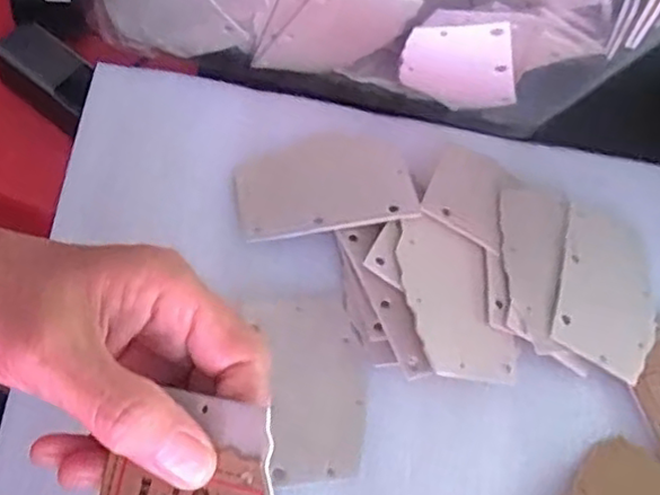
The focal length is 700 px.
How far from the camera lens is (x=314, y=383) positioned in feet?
1.061

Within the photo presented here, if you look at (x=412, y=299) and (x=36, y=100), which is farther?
(x=36, y=100)

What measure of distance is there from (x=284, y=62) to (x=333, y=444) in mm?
208

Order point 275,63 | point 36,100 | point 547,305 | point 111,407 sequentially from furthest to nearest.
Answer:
point 36,100 → point 275,63 → point 547,305 → point 111,407

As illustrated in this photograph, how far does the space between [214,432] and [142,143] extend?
23.5 cm

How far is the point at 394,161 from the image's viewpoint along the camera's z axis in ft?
1.218

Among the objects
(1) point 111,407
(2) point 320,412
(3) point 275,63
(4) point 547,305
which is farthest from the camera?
(3) point 275,63

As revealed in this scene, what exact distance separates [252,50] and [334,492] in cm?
23.8

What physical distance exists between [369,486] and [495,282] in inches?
4.51

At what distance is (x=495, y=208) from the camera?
14.63 inches

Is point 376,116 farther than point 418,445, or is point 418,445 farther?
point 376,116

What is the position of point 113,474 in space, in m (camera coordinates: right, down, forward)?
(-0.070, 0.074, 0.212)

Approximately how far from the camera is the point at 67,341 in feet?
0.637

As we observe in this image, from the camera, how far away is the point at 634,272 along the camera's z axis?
0.390m

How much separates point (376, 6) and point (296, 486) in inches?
8.75

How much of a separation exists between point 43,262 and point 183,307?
4.9 cm

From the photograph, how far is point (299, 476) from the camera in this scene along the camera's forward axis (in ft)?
0.987

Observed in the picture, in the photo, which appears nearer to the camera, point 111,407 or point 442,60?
point 111,407

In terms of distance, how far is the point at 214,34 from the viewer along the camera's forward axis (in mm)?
364

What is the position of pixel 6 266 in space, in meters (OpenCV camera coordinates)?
(-0.105, 0.006, 0.211)

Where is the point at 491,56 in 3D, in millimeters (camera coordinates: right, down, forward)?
(72, -89, 361)

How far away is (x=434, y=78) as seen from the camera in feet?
1.257

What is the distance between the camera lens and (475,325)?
0.340m
